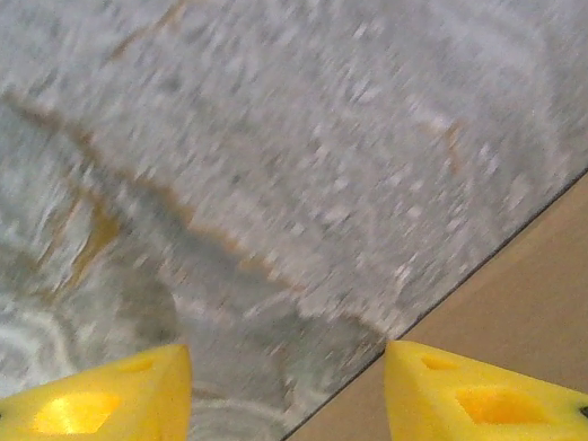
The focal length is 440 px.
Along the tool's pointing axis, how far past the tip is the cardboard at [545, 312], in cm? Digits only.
3

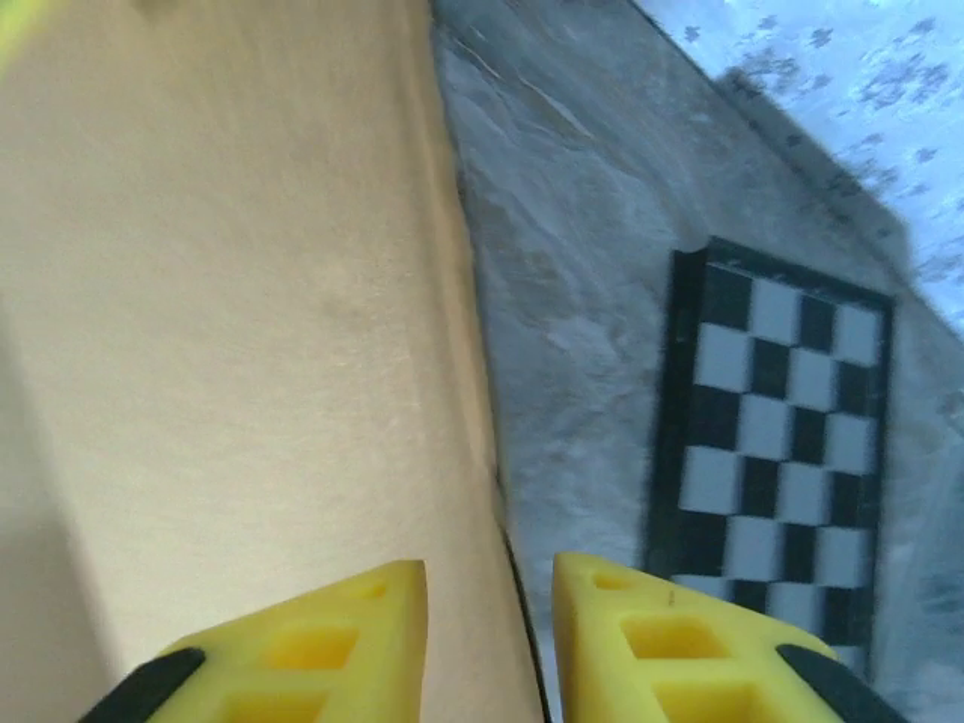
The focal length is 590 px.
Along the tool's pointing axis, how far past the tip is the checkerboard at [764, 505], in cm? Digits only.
24

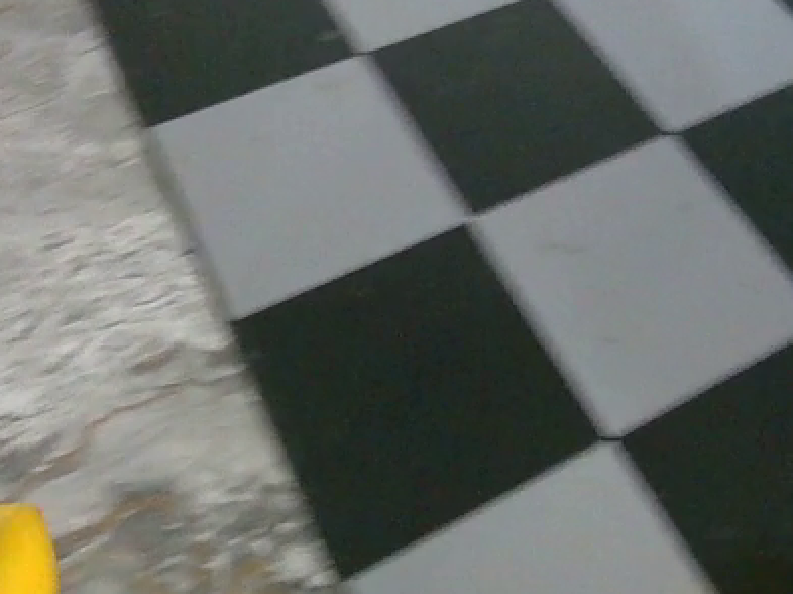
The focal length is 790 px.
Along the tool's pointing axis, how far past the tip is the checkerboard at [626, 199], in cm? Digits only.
5

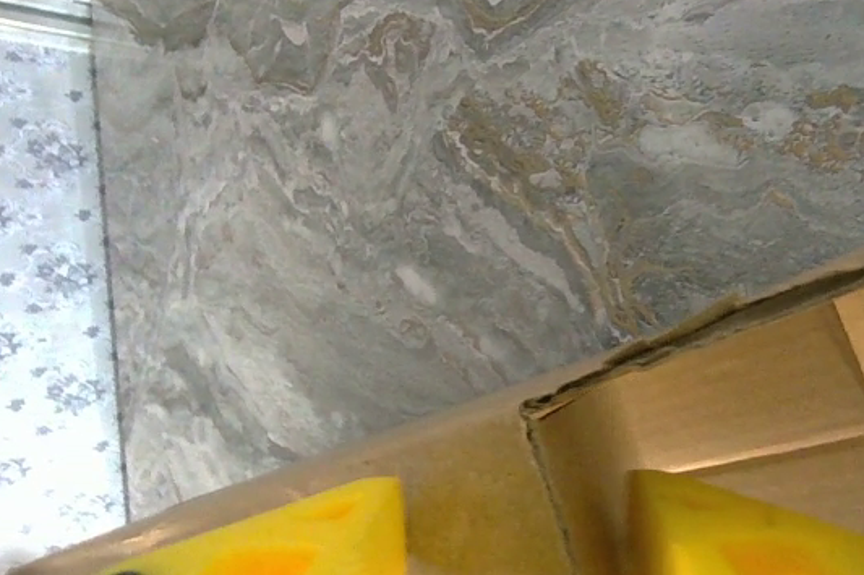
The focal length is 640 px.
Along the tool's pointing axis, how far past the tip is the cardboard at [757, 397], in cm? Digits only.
10

